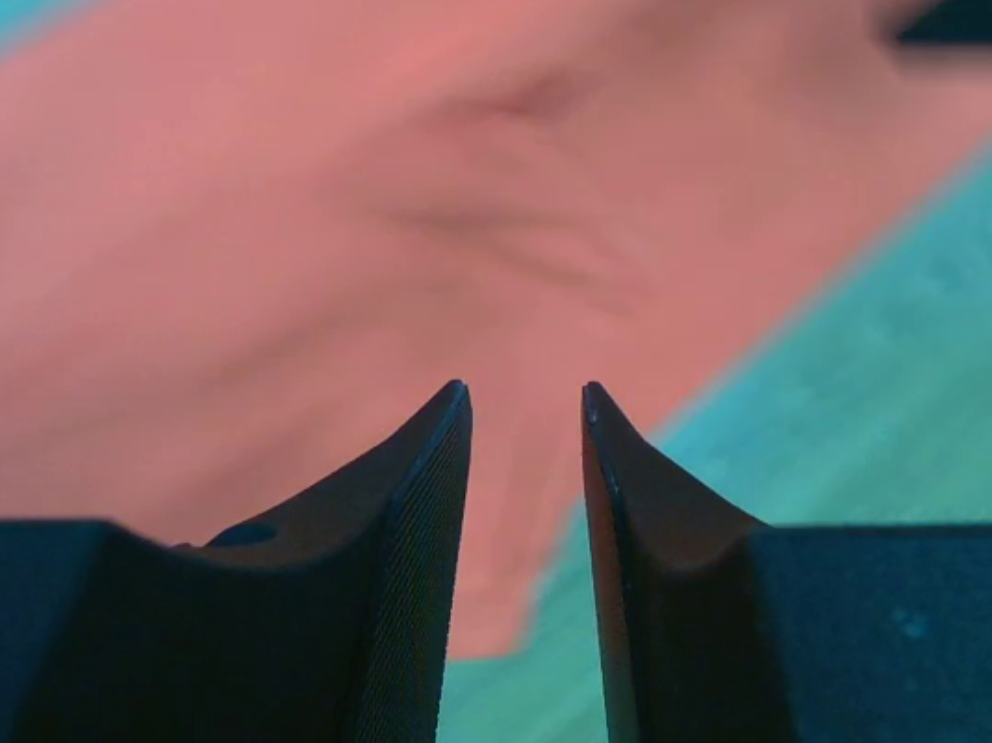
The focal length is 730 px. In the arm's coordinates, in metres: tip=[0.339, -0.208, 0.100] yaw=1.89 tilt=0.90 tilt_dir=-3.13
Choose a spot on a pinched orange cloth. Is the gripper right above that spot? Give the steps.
Pinched orange cloth: pixel (523, 126)
Where the gripper would land: (437, 349)
Error right in the picture ≈ 0.028 m
Error up in the picture ≈ 0.071 m
Picture right, in the arm's axes = (cos(yaw), sin(yaw)) = (cos(1.89), sin(1.89)) = (-0.314, 0.949)
Picture up, in the arm's axes = (-sin(yaw), cos(yaw)) = (-0.949, -0.314)
Move = error right × picture right + error up × picture up = 0.028 × (-0.314, 0.949) + 0.071 × (-0.949, -0.314) = (-0.076, 0.004) m
Target = tip + move = (0.339, -0.208) + (-0.076, 0.004) = (0.263, -0.204) m
Distance to move = √((-0.076)² + 0.004²) = 0.076 m
Lined up (within 0.02 m)? 0.076 ≥ 0.02, so no
